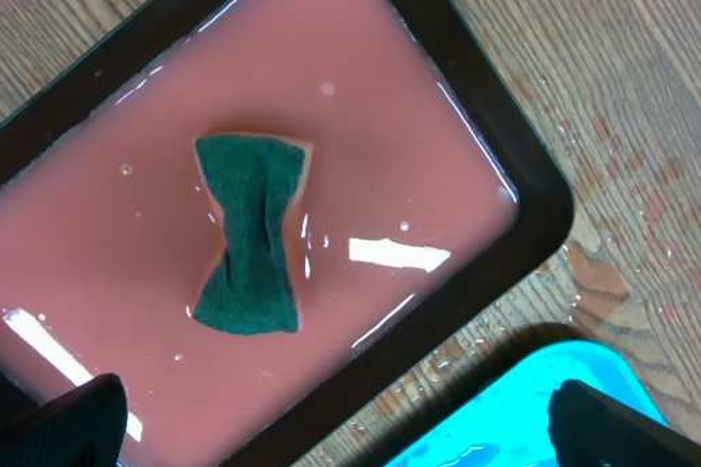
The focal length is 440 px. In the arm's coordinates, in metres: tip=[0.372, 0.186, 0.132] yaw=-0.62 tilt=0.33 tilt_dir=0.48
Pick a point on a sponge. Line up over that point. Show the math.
Sponge: pixel (251, 163)
Where the gripper would land: (297, 269)
Gap right in the picture ≈ -0.021 m
Gap up in the picture ≈ 0.052 m
Picture right, in the arm's axes = (cos(yaw), sin(yaw)) = (cos(-0.62), sin(-0.62)) = (0.814, -0.581)
Picture up, in the arm's axes = (-sin(yaw), cos(yaw)) = (0.581, 0.814)
Move = gap right × picture right + gap up × picture up = -0.021 × (0.814, -0.581) + 0.052 × (0.581, 0.814) = (0.013, 0.055) m
Target = tip + move = (0.372, 0.186) + (0.013, 0.055) = (0.385, 0.241) m
Distance to move = √(0.013² + 0.055²) = 0.057 m
Lined up already (within 0.02 m)? 0.057 ≥ 0.02, so no
